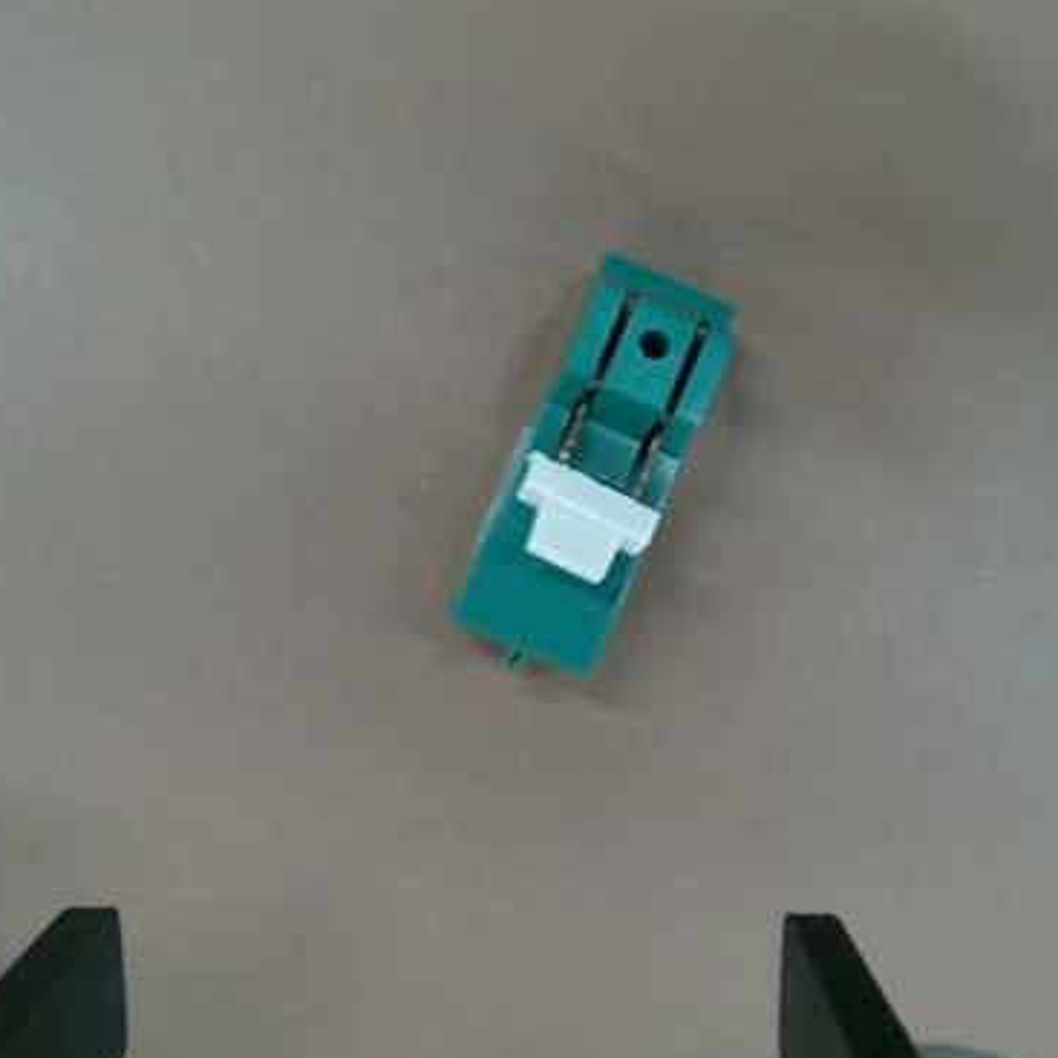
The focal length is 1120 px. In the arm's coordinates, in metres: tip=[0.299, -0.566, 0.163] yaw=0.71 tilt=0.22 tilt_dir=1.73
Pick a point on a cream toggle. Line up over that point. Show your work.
Cream toggle: at (586, 511)
Spot straight below the gripper: (424, 818)
Error right in the picture ≈ 0.043 m
Error up in the picture ≈ 0.087 m
Picture right, in the arm's axes = (cos(yaw), sin(yaw)) = (cos(0.71), sin(0.71)) = (0.758, 0.652)
Picture up, in the arm's axes = (-sin(yaw), cos(yaw)) = (-0.652, 0.758)
Move = error right · picture right + error up · picture up = 0.043 · (0.758, 0.652) + 0.087 · (-0.652, 0.758) = (-0.024, 0.094) m
Target = tip + move = (0.299, -0.566) + (-0.024, 0.094) = (0.275, -0.472) m
Distance to move = √((-0.024)² + 0.094²) = 0.097 m
Lined up to begin with (within 0.02 m)? 0.097 ≥ 0.02, so no
